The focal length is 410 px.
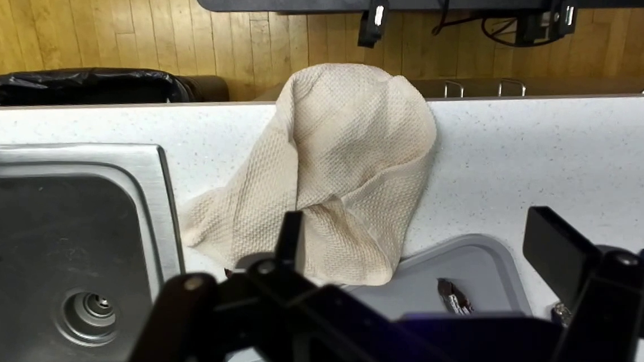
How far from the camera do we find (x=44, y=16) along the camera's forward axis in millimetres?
1259

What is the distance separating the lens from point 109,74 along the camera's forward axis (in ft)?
2.685

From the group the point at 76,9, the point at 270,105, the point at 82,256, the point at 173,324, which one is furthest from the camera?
the point at 76,9

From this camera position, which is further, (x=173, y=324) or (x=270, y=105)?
(x=270, y=105)

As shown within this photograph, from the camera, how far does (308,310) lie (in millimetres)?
90

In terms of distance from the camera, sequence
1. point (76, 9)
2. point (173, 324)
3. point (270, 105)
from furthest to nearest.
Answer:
1. point (76, 9)
2. point (270, 105)
3. point (173, 324)

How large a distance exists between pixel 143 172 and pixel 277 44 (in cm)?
88.3

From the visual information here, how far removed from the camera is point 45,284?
0.679 metres

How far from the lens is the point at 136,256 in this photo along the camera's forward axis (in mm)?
645

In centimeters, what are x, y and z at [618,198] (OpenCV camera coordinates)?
(36.9, 2.1, 49.8)

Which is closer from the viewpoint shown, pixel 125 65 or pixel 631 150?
pixel 631 150

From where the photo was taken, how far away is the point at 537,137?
1.566ft

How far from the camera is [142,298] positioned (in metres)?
0.680

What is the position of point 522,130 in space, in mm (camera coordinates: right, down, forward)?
(236, -60, 475)

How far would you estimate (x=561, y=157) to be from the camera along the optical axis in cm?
48.4

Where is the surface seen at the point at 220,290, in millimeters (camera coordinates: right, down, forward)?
(-28, 30, 114)

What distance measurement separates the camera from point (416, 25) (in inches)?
49.04

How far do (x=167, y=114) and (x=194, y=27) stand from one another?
90.1cm

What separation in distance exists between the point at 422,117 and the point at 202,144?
257 millimetres

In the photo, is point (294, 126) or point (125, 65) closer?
point (294, 126)

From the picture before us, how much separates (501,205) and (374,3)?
28.5cm

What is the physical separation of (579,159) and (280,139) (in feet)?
1.173

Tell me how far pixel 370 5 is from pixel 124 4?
1085mm
